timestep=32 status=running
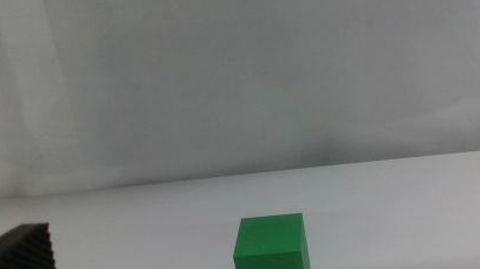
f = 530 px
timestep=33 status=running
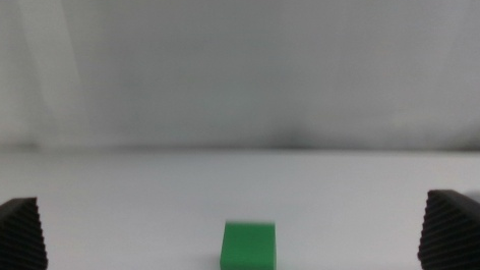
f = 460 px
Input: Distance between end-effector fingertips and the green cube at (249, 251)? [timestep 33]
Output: 32.8 centimeters
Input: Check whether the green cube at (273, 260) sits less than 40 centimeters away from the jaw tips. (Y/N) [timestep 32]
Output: Y
